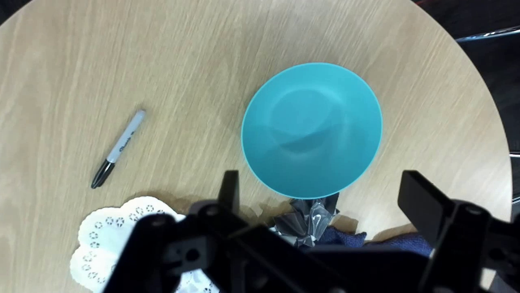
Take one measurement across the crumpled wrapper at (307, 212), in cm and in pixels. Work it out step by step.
Real size ~ 6.5 cm
Edge pixels: (291, 201), (327, 226)
Size in pixels = sqrt((327 - 291)**2 + (226 - 201)**2) = 44 px
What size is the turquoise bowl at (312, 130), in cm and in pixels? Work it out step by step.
Real size ~ 17.7 cm
Edge pixels: (265, 185), (357, 75)
Size in pixels = sqrt((357 - 265)**2 + (185 - 75)**2) = 143 px
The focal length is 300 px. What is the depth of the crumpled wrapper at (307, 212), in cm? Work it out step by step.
Depth = focal length * real size / size in pixels = 300 * 6.5 / 44 = 44.3 cm
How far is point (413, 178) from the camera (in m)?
0.15
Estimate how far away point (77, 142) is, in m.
0.39
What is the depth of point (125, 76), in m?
0.37
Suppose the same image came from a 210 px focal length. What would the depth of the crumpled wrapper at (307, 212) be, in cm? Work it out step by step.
Depth = focal length * real size / size in pixels = 210 * 6.5 / 44 = 31.0 cm
